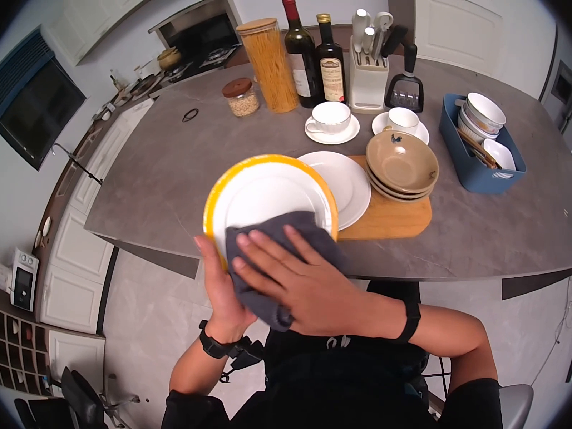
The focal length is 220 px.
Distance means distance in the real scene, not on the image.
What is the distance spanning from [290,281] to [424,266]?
0.253m

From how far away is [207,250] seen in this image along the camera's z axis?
0.243 metres

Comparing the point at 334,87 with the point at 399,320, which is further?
the point at 334,87

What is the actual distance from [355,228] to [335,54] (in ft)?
1.352

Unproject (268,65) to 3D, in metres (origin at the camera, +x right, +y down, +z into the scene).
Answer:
(-0.044, -0.371, 0.459)

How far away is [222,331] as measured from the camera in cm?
25.7

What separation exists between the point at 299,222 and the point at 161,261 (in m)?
0.768

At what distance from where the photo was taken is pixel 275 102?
0.571 metres

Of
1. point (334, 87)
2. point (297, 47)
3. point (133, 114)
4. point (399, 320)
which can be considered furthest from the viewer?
point (133, 114)

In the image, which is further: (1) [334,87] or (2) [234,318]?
(1) [334,87]

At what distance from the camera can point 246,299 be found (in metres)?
0.242

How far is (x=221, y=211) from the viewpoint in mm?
269

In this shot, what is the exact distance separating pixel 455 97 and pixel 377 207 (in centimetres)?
37.6

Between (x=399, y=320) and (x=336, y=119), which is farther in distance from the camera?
(x=336, y=119)

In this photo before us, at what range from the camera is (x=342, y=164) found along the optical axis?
15.68 inches

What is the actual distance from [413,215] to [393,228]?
0.049 m

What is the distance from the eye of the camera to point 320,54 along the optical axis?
0.421 metres

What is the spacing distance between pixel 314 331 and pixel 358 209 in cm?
22.1

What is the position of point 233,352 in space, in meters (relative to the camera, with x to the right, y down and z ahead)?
(-0.079, 0.207, 0.277)

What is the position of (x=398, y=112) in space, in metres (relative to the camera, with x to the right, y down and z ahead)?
(0.258, -0.234, 0.420)

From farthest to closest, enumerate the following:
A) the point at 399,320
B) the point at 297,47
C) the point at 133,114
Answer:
the point at 133,114 → the point at 297,47 → the point at 399,320

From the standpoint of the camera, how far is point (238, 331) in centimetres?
27.3

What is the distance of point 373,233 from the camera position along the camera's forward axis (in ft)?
1.203
